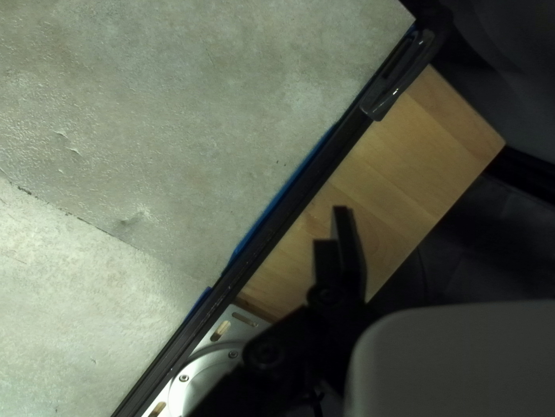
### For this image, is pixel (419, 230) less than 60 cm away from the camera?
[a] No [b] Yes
[b] Yes

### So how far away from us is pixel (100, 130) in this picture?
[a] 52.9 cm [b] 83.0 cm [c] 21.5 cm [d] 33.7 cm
[d] 33.7 cm

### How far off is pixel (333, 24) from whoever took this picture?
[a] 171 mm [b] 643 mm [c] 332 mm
[c] 332 mm

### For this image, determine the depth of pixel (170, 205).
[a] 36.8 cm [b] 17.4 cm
[a] 36.8 cm

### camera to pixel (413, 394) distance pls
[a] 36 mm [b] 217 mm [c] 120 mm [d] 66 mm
[d] 66 mm

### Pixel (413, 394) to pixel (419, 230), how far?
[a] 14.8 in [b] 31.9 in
[a] 14.8 in

